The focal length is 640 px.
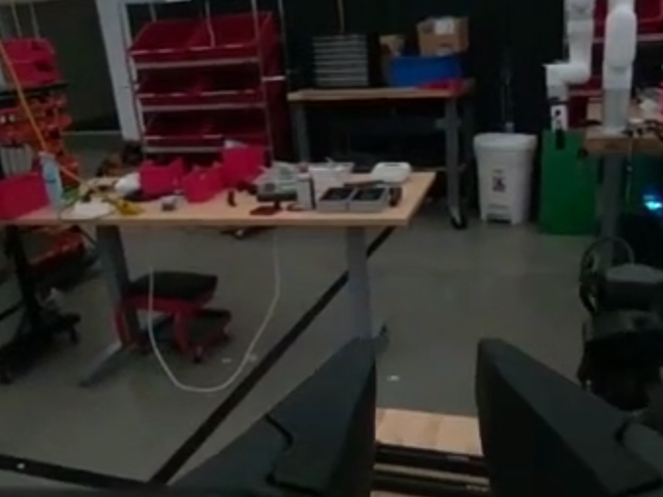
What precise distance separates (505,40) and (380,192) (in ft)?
9.103

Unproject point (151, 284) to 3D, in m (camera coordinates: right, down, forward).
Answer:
(-0.881, 0.180, 3.197)

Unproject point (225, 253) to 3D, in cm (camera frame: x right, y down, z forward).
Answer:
(-72.9, 3.6, 450.8)

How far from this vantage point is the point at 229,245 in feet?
15.380

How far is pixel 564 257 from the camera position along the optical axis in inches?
154.14

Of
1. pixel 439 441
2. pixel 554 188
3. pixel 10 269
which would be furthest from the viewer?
pixel 554 188

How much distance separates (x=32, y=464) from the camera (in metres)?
2.444

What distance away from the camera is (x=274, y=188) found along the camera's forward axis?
2778 mm

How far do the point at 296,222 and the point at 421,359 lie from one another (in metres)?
0.985

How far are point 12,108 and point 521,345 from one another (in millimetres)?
2675

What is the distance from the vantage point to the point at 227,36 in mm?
5190

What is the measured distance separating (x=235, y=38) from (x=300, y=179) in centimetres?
290.3

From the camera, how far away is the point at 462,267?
3.924 metres

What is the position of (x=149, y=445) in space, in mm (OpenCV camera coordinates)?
(-699, 761, 2484)

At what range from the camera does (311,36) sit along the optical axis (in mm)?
5207

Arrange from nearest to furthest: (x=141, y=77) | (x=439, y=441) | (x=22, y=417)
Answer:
(x=439, y=441), (x=22, y=417), (x=141, y=77)

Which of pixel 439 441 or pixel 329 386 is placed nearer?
pixel 329 386

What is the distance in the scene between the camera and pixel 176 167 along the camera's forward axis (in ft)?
9.517

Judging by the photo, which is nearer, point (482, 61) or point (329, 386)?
point (329, 386)

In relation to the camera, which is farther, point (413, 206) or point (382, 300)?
point (382, 300)

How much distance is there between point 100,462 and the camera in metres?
2.410

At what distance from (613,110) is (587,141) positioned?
5.63 inches

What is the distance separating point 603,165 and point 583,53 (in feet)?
1.428
